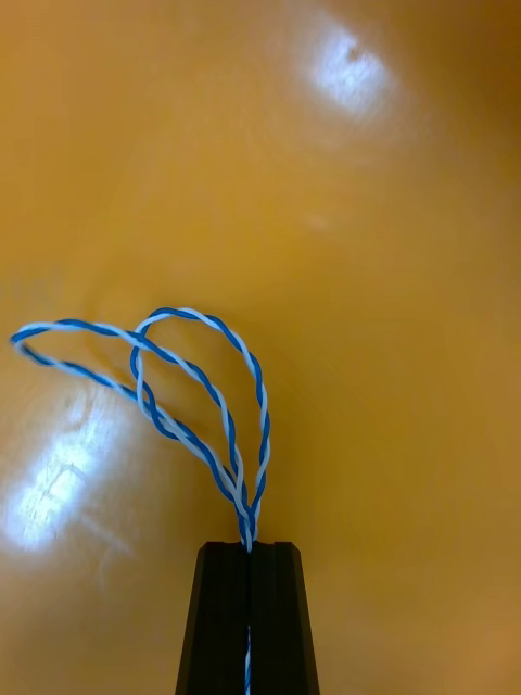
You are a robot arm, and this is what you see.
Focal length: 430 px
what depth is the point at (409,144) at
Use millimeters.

I'd estimate 88 millimeters.

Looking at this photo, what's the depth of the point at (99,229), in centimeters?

9.6 centimeters from the camera.

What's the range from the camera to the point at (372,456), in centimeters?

That's 10.2 centimeters.

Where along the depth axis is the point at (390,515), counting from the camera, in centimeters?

10.4 centimeters from the camera.

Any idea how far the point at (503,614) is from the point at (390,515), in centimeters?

Around 4.0 centimeters.

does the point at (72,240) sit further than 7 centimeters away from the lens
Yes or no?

yes

